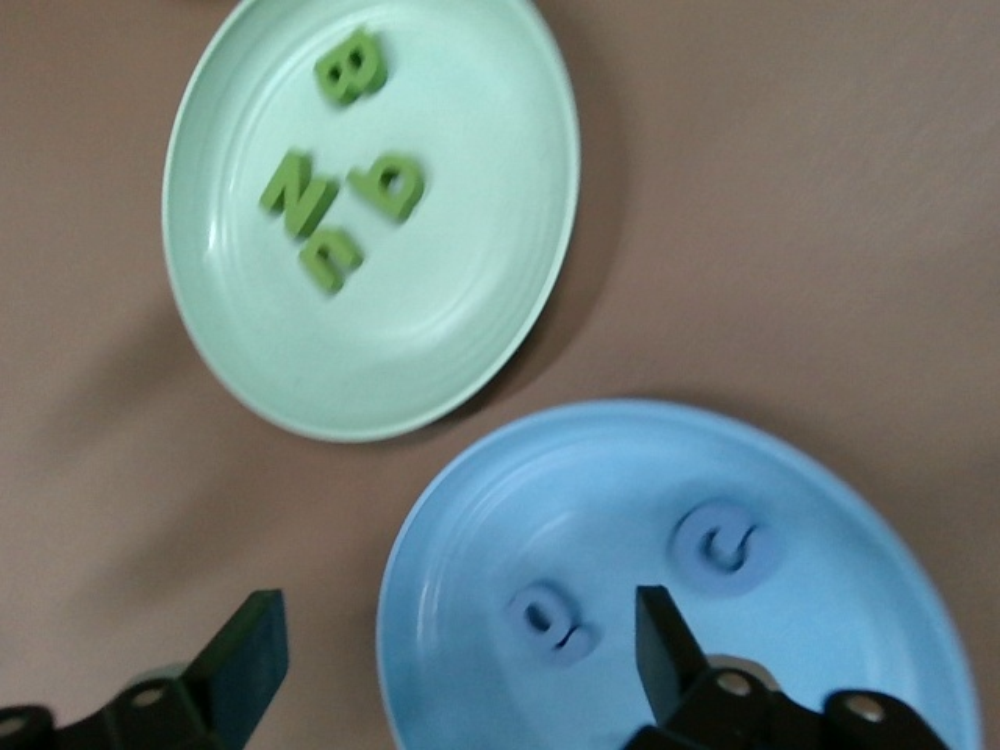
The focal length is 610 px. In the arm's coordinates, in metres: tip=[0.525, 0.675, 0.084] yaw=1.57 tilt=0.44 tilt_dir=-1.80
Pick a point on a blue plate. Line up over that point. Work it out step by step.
Blue plate: at (844, 516)
Going straight down, the gripper lands at: (562, 523)
Error right in the image ~ 0.098 m
Error up in the image ~ 0.013 m
Image right, in the arm's axes = (cos(yaw), sin(yaw)) = (cos(1.57), sin(1.57)) = (0.001, 1.000)
Image up, in the arm's axes = (-sin(yaw), cos(yaw)) = (-1.000, 0.001)
Move = error right * image right + error up * image up = 0.098 * (0.001, 1.000) + 0.013 * (-1.000, 0.001) = (-0.013, 0.098) m
Goal = tip + move = (0.525, 0.675) + (-0.013, 0.098) = (0.512, 0.773) m
Distance to move = sqrt((-0.013)**2 + 0.098**2) = 0.099 m
Lined up already (within 0.02 m)? 0.099 >= 0.02, so no
